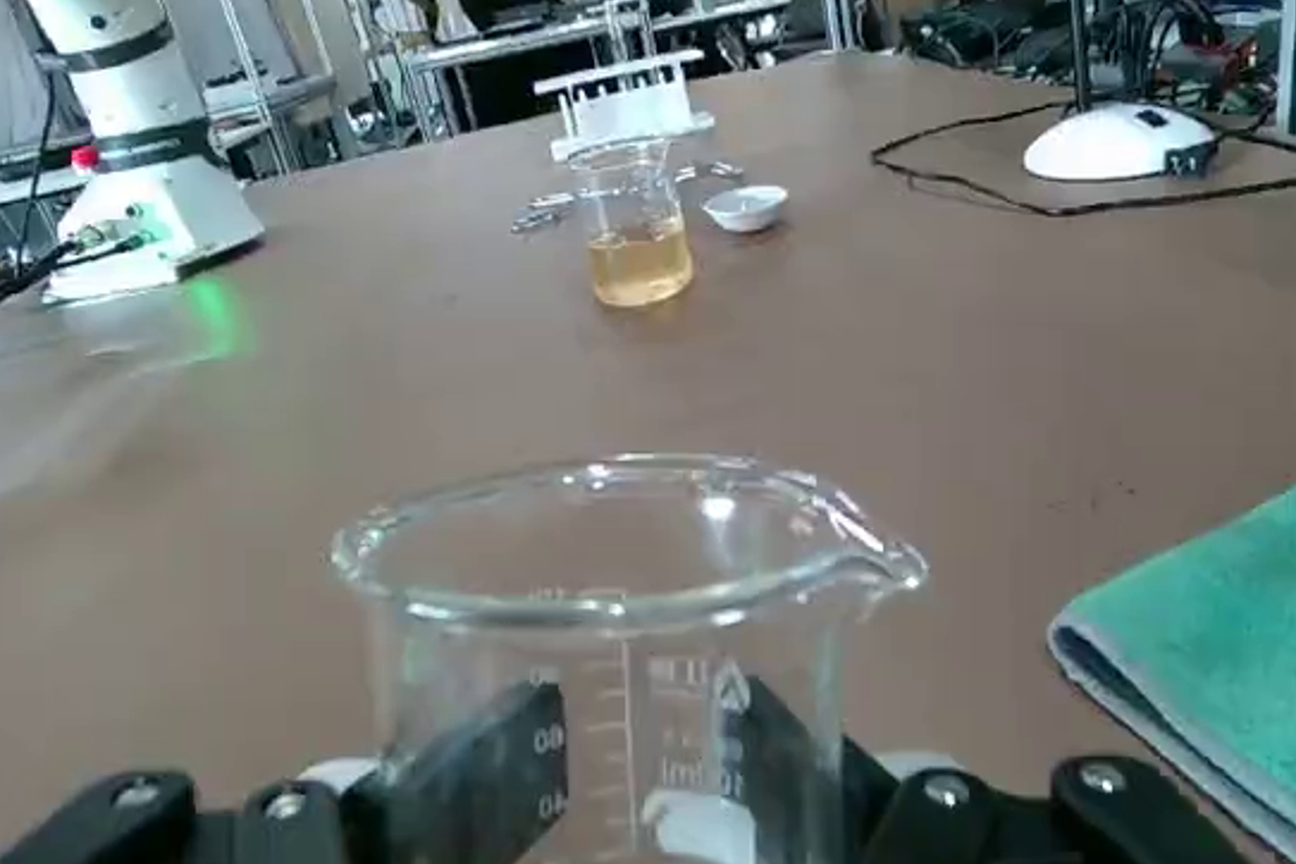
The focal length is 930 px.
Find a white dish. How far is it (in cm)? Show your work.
Position in the image: (741, 211)
Endpoints: (705, 210), (784, 210)
Span in pixels = 784 - 705 = 79 px
Actual span: about 6.2 cm
Depth = focal length * actual span / span in pixels = 930 * 6.2 / 79 = 73.0 cm
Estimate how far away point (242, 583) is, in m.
0.393
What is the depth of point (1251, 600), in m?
0.257
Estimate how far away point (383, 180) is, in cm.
136.9
